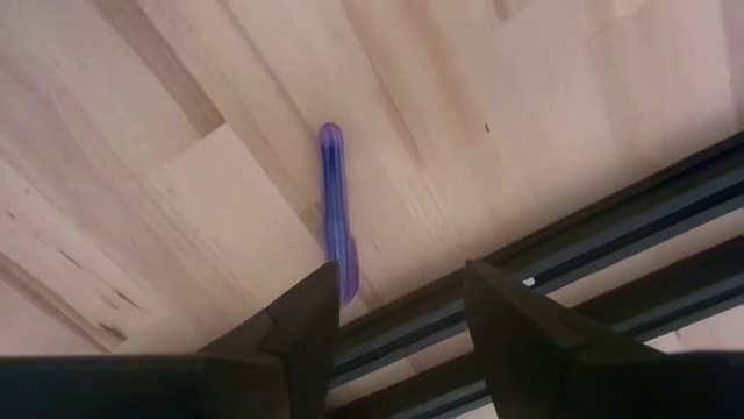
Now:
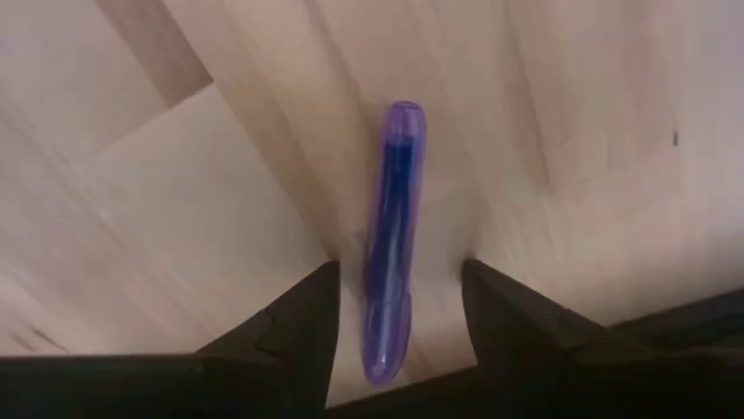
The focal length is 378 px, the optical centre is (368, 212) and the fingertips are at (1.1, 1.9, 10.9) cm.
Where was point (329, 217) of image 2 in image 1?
[299, 195]
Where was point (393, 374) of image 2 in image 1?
[351, 298]
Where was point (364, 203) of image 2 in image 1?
[317, 184]
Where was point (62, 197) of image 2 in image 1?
[142, 198]
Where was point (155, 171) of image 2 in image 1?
[196, 176]
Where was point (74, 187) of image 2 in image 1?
[150, 192]
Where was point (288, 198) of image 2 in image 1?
[275, 187]
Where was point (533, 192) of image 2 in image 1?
[416, 169]
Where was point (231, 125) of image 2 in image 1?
[237, 144]
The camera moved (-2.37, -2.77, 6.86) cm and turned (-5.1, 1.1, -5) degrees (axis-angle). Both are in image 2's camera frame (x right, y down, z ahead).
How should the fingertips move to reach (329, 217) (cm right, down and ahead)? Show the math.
In image 1: (299, 195)
Lens distortion: small
With the camera's turn undone = (299, 195) rotated by (5.1, -1.1, 5) degrees = (294, 155)
Shift in y = 155 - 217 = -62 px
Pixels from centre = 155 - 212 = -57 px
Depth = (focal length * move down - pixels from centre * move ahead) / shift = (378 * (-2.77) - (-57) * 6.86) / (-62) = (-1047.06 - (-391.02)) / (-62) = -656.04 / (-62) = 10.6 cm
Right of the camera = (x - centre x) * depth / focal length = (329 - 368) * 10.6 / 378 = -1.1 cm
Down from the camera = (y - centre y) * depth / focal length = (217 - 212) * 10.6 / 378 = 0.1 cm
Offset = (right, down, depth) - fingertips = (-1.1, 0.1, 10.6) - (1.1, 1.9, 10.9) = (-2.2, -1.8, -0.3) cm
Would the fingertips close on that exact spot? maybe
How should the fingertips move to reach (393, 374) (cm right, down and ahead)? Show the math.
In image 1: (351, 298)
Lens distortion: small
With the camera's turn undone = (351, 298) rotated by (5.1, -1.1, 5) degrees = (338, 261)
Shift in y = 261 - 374 = -113 px
Pixels from centre = 261 - 212 = 49 px
Depth = (focal length * move down - pixels from centre * move ahead) / shift = (378 * (-2.77) - 49 * 6.86) / (-113) = (-1047.06 - 336.14) / (-113) = -1383.2 / (-113) = 12.2 cm
Right of the camera = (x - centre x) * depth / focal length = (393 - 368) * 12.2 / 378 = 0.8 cm
Down from the camera = (y - centre y) * depth / focal length = (374 - 212) * 12.2 / 378 = 5.2 cm
Offset = (right, down, depth) - fingertips = (0.8, 5.2, 12.2) - (1.1, 1.9, 10.9) = (-0.3, 3.3, 1.3) cm
Would the fingertips close on that exact spot? no
